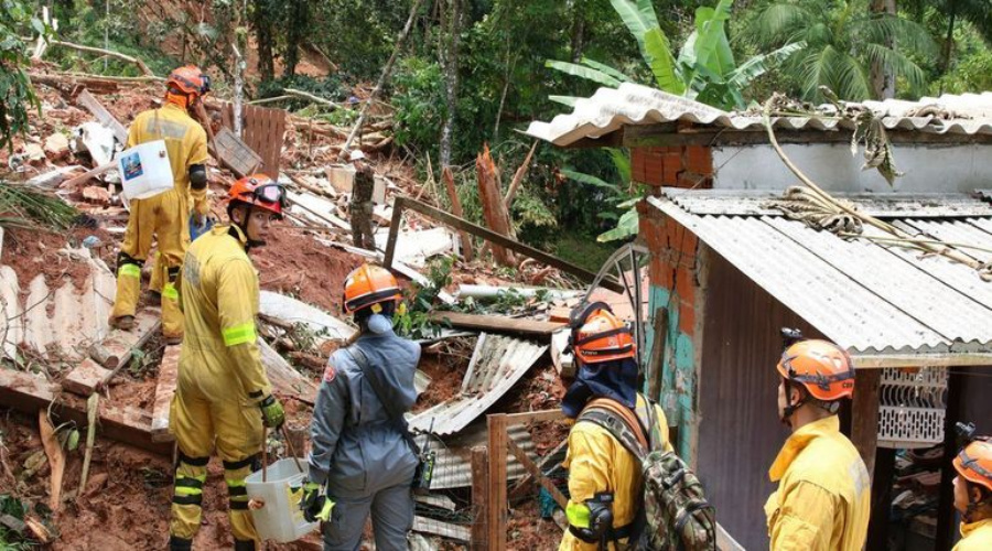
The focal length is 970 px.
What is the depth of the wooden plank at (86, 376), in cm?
683.0
